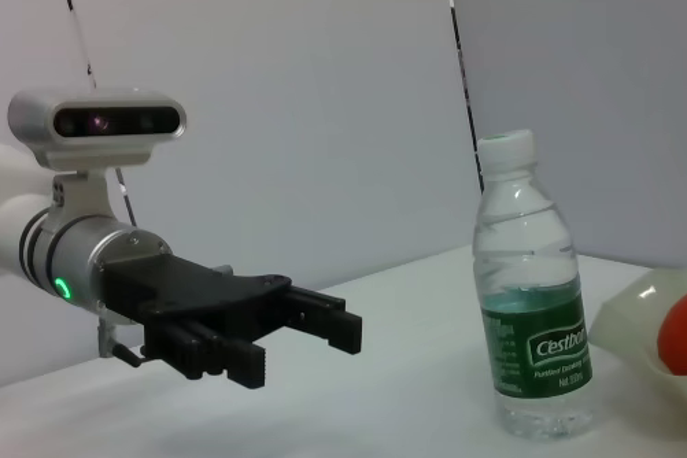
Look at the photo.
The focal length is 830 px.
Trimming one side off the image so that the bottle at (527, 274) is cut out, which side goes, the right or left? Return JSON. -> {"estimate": "right"}
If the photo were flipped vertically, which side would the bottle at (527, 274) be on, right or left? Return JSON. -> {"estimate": "right"}
